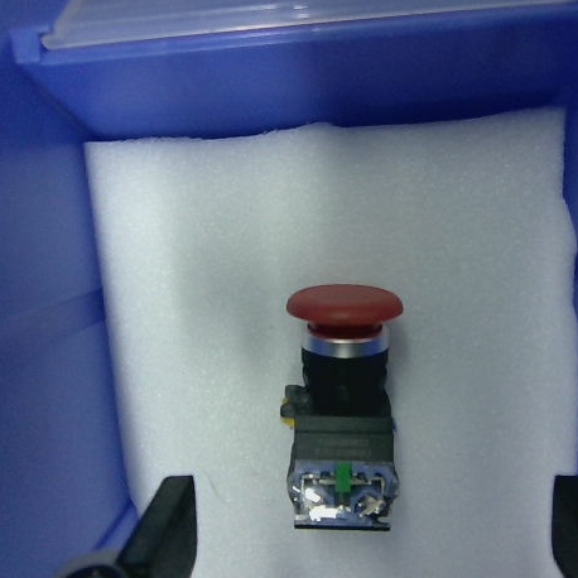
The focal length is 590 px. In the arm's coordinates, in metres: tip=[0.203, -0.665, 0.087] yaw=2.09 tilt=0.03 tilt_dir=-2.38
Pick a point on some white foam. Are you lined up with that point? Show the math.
White foam: at (447, 215)
Going straight down, the gripper lands at: (373, 447)
Gap right in the image ≈ 0.029 m
Gap up in the image ≈ 0.075 m
Image right, in the arm's axes = (cos(yaw), sin(yaw)) = (cos(2.09), sin(2.09)) = (-0.496, 0.868)
Image up, in the arm's axes = (-sin(yaw), cos(yaw)) = (-0.868, -0.496)
Move = gap right · image right + gap up · image up = 0.029 · (-0.496, 0.868) + 0.075 · (-0.868, -0.496) = (-0.079, -0.012) m
Target = tip + move = (0.203, -0.665) + (-0.079, -0.012) = (0.124, -0.677) m
Distance to move = √((-0.079)² + (-0.012)²) = 0.080 m
Lined up (within 0.02 m)? 0.080 ≥ 0.02, so no
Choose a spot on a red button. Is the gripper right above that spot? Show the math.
Red button: at (337, 309)
Going straight down, the gripper lands at: (373, 447)
Gap right in the image ≈ -0.010 m
Gap up in the image ≈ 0.046 m
Image right, in the arm's axes = (cos(yaw), sin(yaw)) = (cos(2.09), sin(2.09)) = (-0.496, 0.868)
Image up, in the arm's axes = (-sin(yaw), cos(yaw)) = (-0.868, -0.496)
Move = gap right · image right + gap up · image up = -0.010 · (-0.496, 0.868) + 0.046 · (-0.868, -0.496) = (-0.035, -0.031) m
Target = tip + move = (0.203, -0.665) + (-0.035, -0.031) = (0.168, -0.696) m
Distance to move = √((-0.035)² + (-0.031)²) = 0.047 m
Lined up (within 0.02 m)? 0.047 ≥ 0.02, so no
